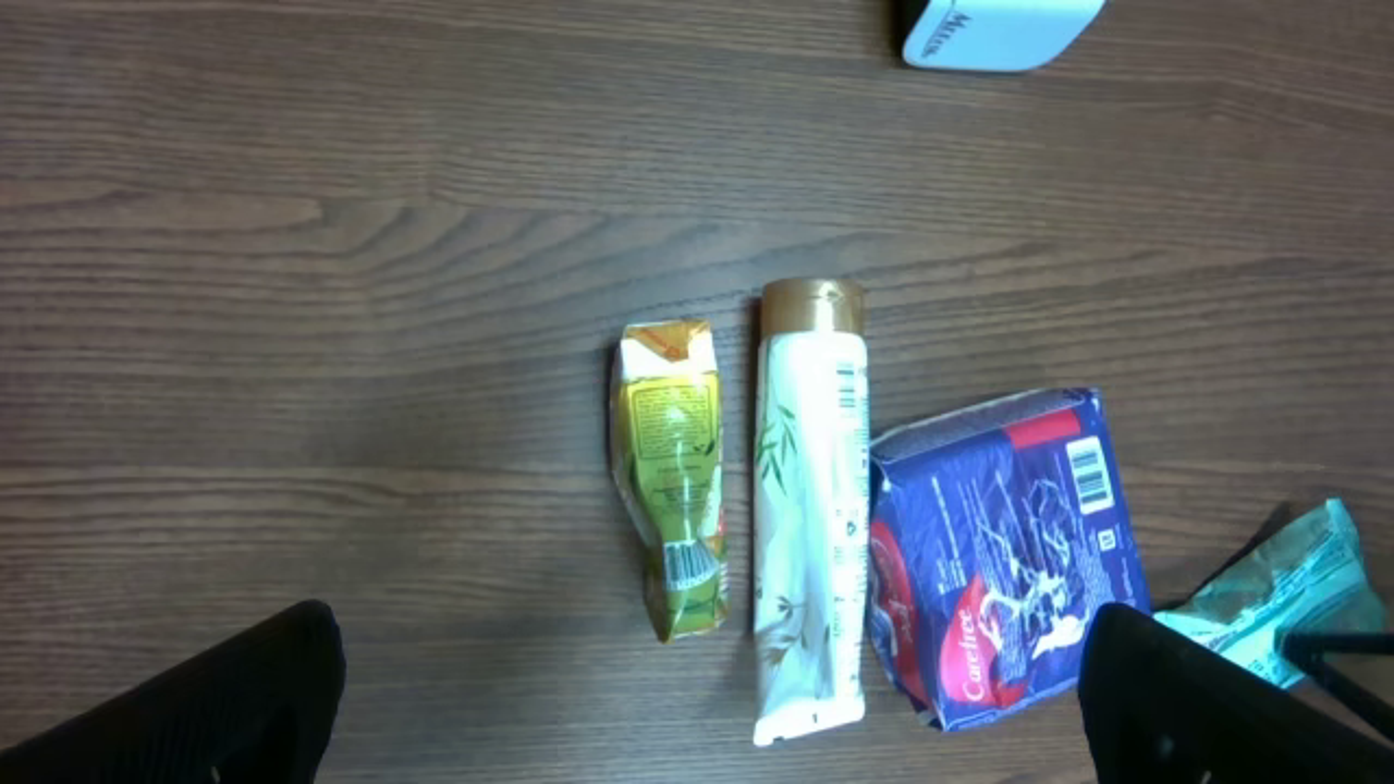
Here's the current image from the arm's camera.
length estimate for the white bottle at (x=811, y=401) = 7.7 in
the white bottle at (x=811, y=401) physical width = 2.1 in
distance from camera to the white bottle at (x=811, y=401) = 12.1 in
